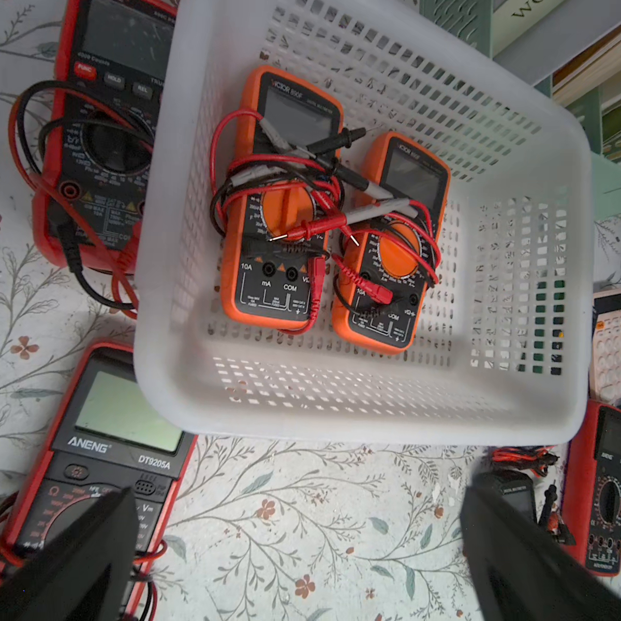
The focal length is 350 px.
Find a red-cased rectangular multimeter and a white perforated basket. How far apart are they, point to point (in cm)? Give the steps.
Red-cased rectangular multimeter: pixel (114, 447), depth ≈ 21.5 cm
White perforated basket: pixel (389, 80), depth ≈ 26.3 cm
Offset across the image ≈ 30.3 cm
Depth offset = 26.3 − 21.5 = 4.8 cm
Distance = √(offset across the image² + depth offset²) = √(30.3² + 4.8²) = 30.7 cm
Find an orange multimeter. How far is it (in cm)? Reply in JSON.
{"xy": [403, 166], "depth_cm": 30.1}
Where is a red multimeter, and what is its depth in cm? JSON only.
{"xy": [114, 53], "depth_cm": 21.3}
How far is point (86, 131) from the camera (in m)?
0.200
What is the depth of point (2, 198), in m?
0.227
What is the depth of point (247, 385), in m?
0.213
